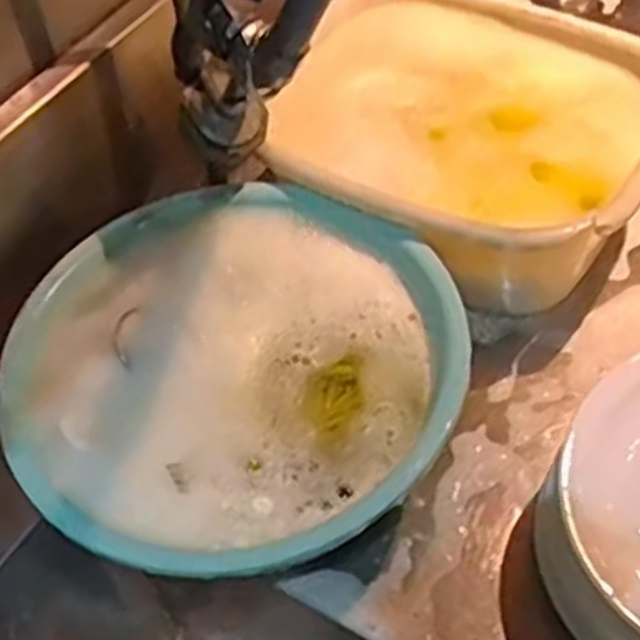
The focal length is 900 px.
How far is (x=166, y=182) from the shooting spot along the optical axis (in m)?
0.809

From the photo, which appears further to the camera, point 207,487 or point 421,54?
point 421,54

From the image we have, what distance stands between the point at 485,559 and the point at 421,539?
0.156ft

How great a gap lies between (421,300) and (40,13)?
35.0 cm

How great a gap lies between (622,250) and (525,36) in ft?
0.693

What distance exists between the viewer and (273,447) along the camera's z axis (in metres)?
0.598

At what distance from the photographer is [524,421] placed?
0.702 metres

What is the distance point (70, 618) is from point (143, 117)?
489 millimetres

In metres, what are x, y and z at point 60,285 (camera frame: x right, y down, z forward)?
(-0.194, -0.025, 0.688)

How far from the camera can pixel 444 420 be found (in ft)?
1.915

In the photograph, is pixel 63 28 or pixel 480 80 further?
pixel 480 80

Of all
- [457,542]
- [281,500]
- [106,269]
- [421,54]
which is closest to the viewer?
[281,500]

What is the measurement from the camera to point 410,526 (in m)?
0.643

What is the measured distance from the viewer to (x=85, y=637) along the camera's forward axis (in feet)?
2.942

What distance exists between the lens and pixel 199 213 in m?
0.719

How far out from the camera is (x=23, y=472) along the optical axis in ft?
1.905

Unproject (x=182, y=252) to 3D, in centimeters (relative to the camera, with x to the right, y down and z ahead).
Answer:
(-10.5, -5.1, 70.1)

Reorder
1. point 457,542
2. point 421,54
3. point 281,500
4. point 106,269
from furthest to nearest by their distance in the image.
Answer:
point 421,54, point 106,269, point 457,542, point 281,500

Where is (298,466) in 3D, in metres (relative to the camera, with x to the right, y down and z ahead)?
(-0.014, 0.097, 0.592)

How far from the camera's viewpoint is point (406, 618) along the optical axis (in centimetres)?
60.6

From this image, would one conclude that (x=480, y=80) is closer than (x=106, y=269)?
No

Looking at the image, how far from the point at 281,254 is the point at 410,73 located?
0.231 meters

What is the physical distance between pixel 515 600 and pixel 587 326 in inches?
9.74
